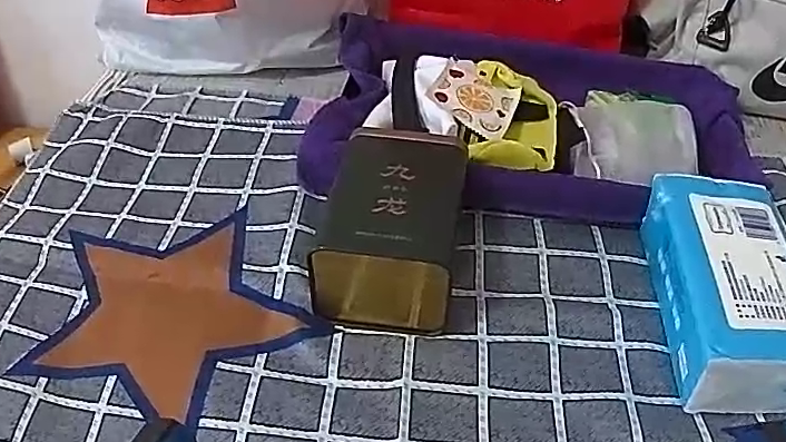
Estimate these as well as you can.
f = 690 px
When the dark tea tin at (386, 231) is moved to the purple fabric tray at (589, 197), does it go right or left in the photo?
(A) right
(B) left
(A)
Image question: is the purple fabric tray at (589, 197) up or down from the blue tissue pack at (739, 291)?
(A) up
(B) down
(A)
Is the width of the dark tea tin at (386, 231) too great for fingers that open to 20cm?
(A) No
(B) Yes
(A)
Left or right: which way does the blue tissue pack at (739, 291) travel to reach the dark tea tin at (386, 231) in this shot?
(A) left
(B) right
(A)
